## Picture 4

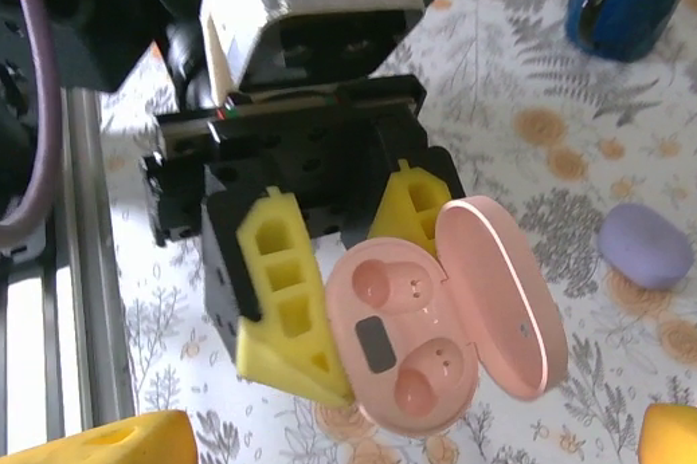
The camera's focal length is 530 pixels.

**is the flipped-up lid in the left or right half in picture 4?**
right

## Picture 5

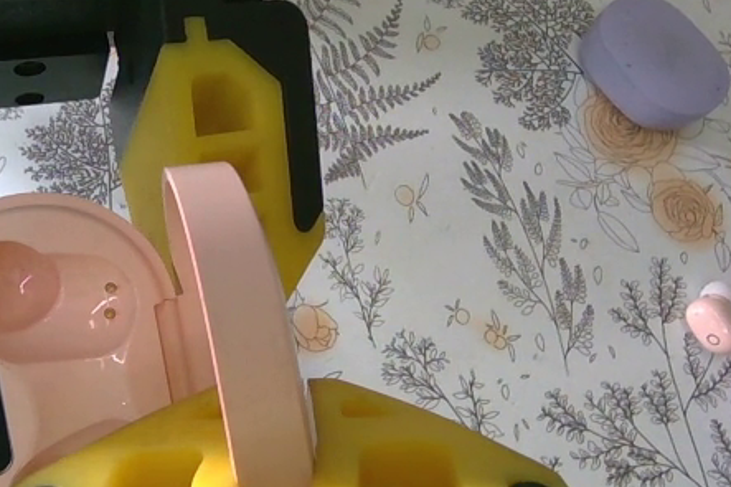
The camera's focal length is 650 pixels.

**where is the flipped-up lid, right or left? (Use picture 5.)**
left

